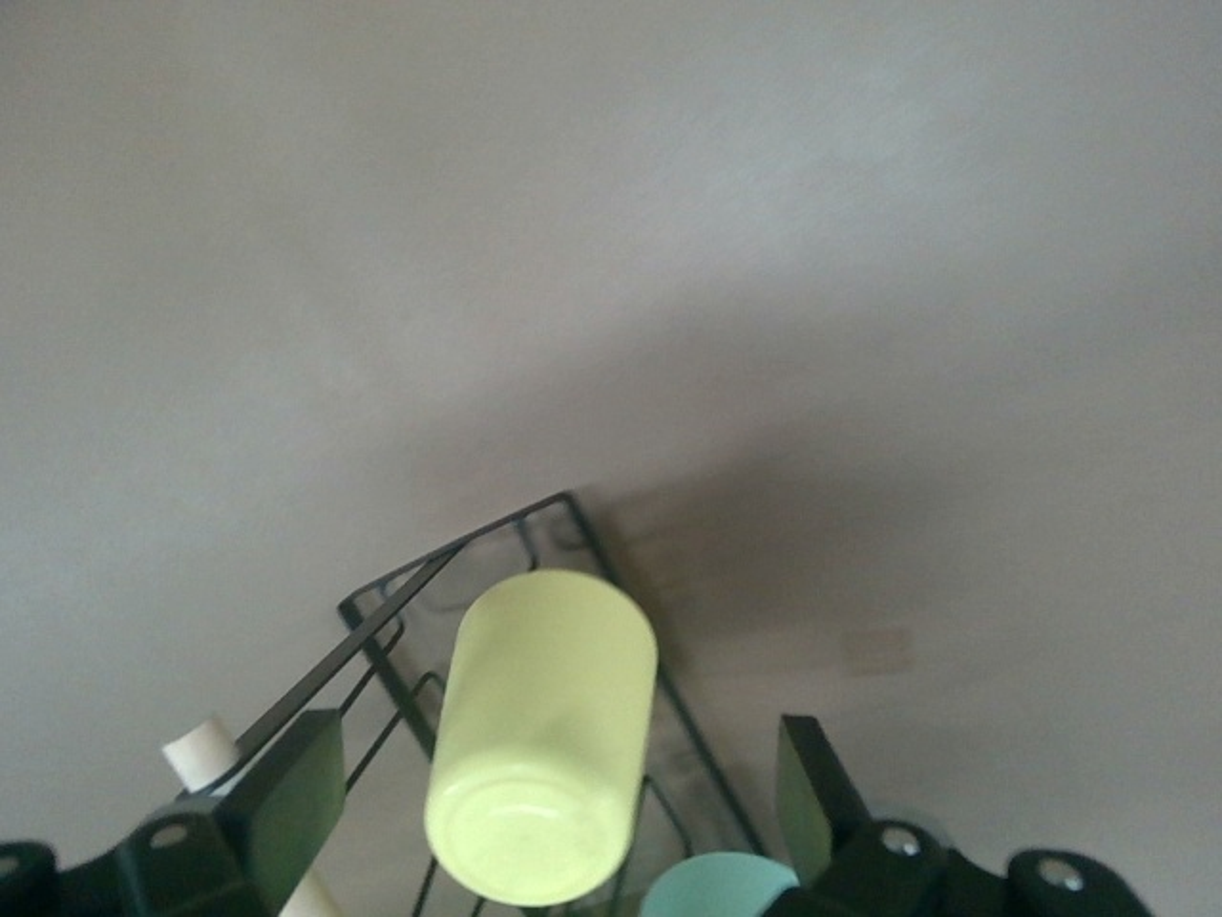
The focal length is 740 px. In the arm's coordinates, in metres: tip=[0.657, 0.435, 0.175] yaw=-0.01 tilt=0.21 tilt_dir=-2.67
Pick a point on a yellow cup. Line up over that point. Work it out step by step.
Yellow cup: at (548, 692)
Going straight down, the gripper lands at: (607, 634)
Offset right in the image ≈ -0.011 m
Offset up in the image ≈ -0.005 m
Image right, in the arm's axes = (cos(yaw), sin(yaw)) = (cos(-0.01), sin(-0.01)) = (1.000, -0.010)
Image up, in the arm's axes = (-sin(yaw), cos(yaw)) = (0.010, 1.000)
Move = offset right * image right + offset up * image up = -0.011 * (1.000, -0.010) + (-0.005) * (0.010, 1.000) = (-0.011, -0.005) m
New position = tip + move = (0.657, 0.435) + (-0.011, -0.005) = (0.646, 0.430) m
Length of the move = sqrt((-0.011)^2 + (-0.005)^2) = 0.012 m
Already lined up (within 0.02 m)? 0.012 < 0.02, so yes
